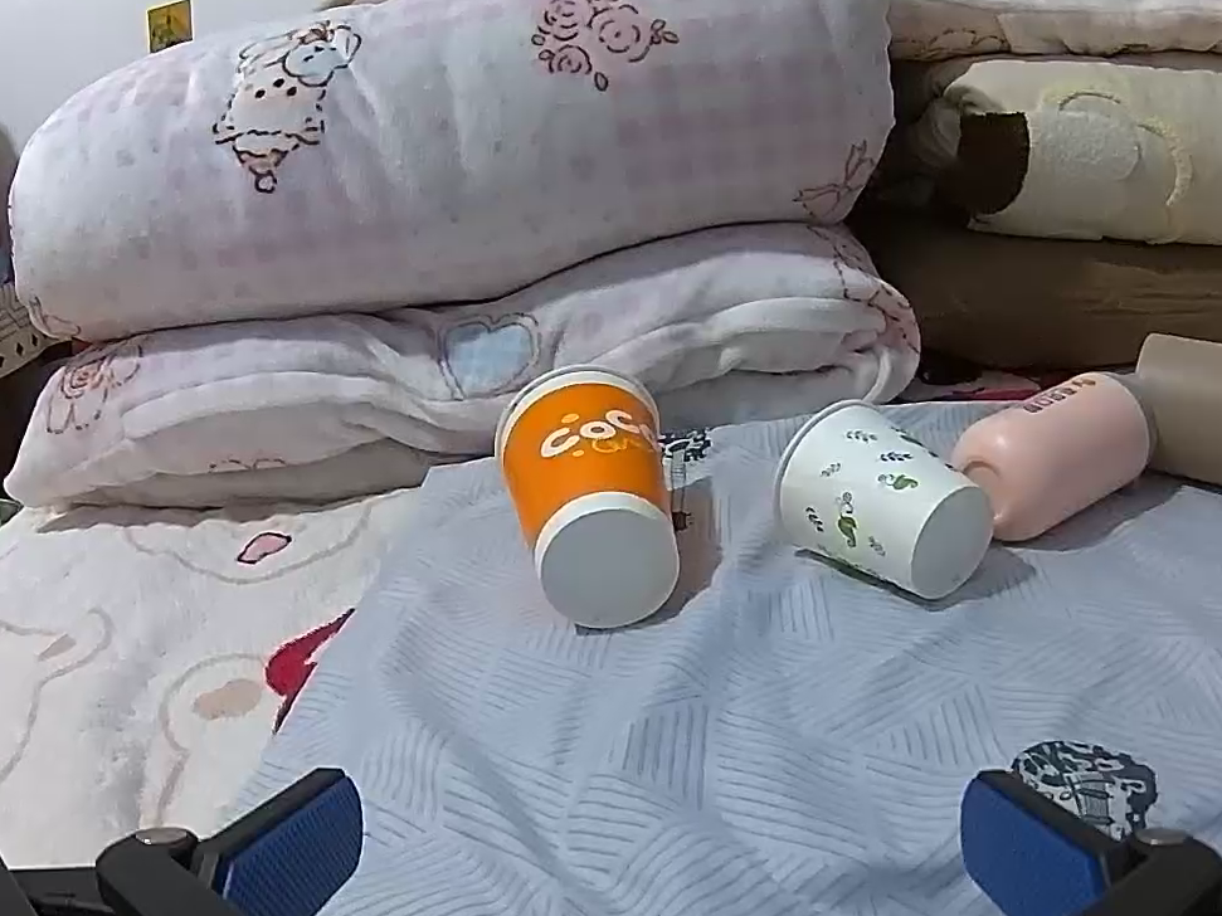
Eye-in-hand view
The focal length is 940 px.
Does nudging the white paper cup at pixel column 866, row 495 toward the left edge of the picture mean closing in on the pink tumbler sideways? no
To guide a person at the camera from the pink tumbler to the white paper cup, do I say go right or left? left
